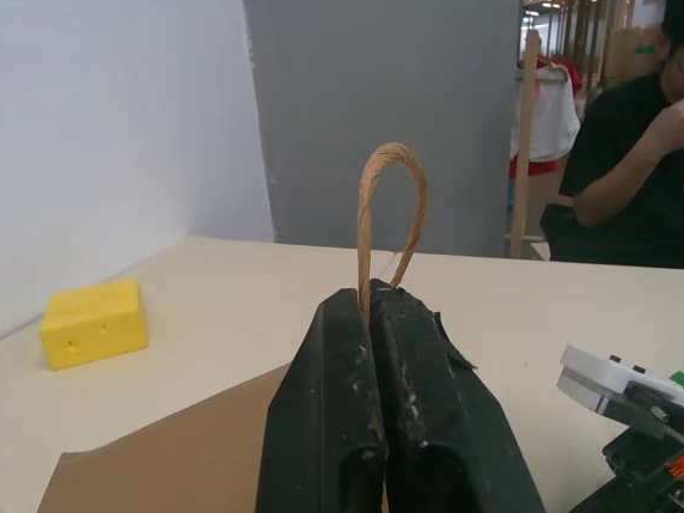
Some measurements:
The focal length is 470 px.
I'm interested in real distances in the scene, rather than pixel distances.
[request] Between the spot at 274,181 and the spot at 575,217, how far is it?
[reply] 25.6 inches or so.
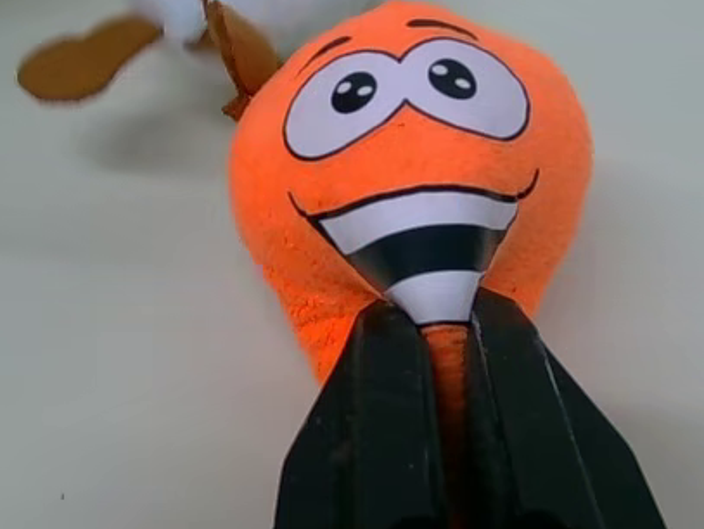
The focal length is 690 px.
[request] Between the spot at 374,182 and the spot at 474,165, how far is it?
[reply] 0.6 inches or so.
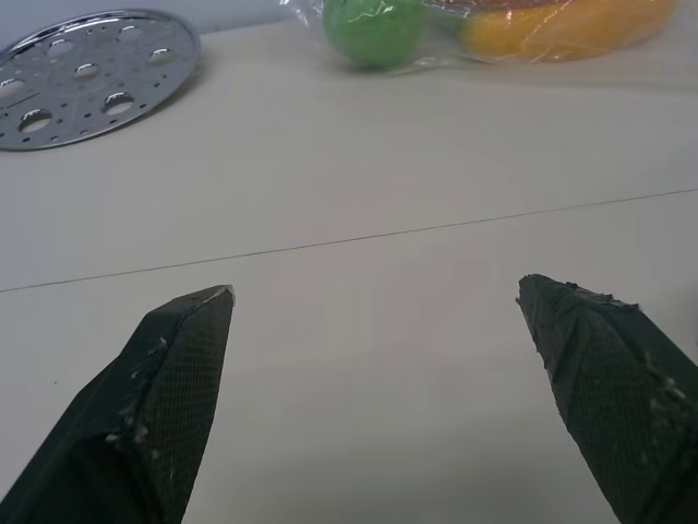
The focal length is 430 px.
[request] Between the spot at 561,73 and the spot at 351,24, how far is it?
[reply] 6.1 inches or so.
